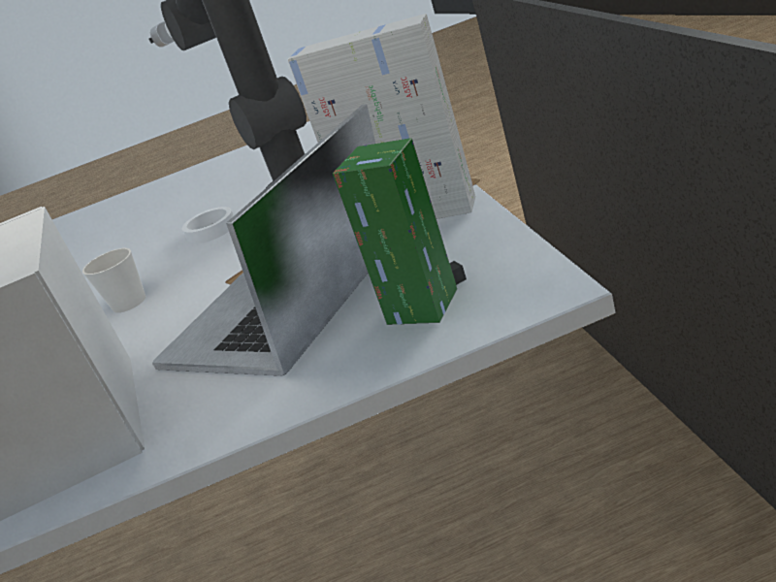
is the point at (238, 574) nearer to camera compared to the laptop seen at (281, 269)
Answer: No.
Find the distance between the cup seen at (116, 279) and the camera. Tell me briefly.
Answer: Estimated at 119.9 centimetres.
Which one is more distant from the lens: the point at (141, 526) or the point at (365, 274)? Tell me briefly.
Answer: My answer is the point at (141, 526).
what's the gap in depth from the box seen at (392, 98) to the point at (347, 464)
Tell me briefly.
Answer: by 76.0 centimetres
